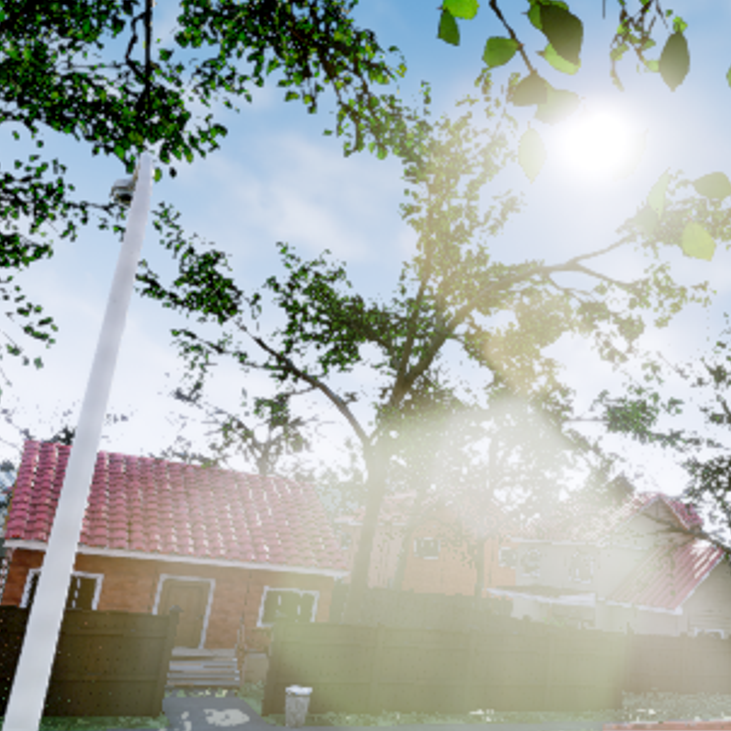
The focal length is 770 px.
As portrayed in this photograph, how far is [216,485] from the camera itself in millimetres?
31469

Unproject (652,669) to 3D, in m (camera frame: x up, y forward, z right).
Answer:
(-12.54, 29.56, 11.78)

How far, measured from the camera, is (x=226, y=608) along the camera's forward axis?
27268mm

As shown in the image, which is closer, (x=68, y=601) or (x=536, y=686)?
(x=536, y=686)

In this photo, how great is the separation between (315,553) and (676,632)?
750 inches

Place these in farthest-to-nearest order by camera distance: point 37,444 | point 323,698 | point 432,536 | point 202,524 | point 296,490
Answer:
1. point 432,536
2. point 296,490
3. point 37,444
4. point 202,524
5. point 323,698

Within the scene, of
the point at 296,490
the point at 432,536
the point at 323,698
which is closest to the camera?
the point at 323,698

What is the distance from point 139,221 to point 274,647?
1583 centimetres

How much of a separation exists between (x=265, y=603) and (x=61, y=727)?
9.84m

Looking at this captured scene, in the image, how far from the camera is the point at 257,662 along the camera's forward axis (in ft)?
83.2

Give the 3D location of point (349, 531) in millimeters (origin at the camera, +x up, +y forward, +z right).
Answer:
(-13593, 63576, -731)

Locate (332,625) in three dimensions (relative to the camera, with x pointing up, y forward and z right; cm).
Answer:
(-735, 2202, -73)

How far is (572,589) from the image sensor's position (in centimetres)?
4168

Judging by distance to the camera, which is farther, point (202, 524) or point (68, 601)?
point (202, 524)

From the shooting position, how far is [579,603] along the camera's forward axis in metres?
39.2

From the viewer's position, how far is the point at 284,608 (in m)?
28.0

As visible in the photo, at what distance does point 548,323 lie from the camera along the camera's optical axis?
140 feet

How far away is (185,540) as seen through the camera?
1066 inches

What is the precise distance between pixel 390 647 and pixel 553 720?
19.4 ft

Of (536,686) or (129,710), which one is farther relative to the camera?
(536,686)

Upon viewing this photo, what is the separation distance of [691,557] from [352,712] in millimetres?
23994

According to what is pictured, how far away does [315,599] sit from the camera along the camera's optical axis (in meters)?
28.4

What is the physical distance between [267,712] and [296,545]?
8269 mm
